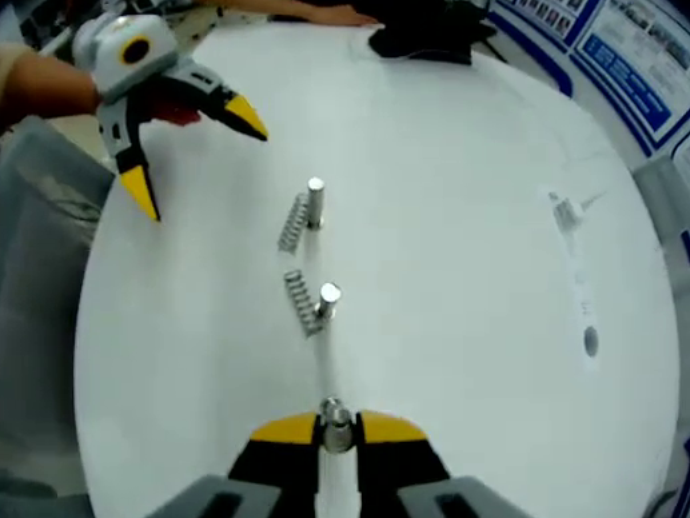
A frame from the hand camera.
Of the two, pixel [441, 50] and pixel [142, 393], which is closest to the camera? Pixel [142, 393] is nearer.
What's the distance from my viewpoint to pixel [473, 279]? Around 25.2 cm.
Depth comparison between pixel [345, 114] and pixel [377, 239]: which is farther? Pixel [345, 114] is deeper.
Tell me how far into the scene pixel [403, 335] sits, measured from the camera. 22.2 cm, roughly.
What's the range from the camera to pixel [531, 477]? It's about 17.6 cm away.
How far apart are pixel [531, 477] and pixel [345, 114] in real space, point to point? Somewhere around 47.3 cm.
For the log: distance between pixel [377, 239] and pixel [473, 279]? Estimated: 10.1 cm.
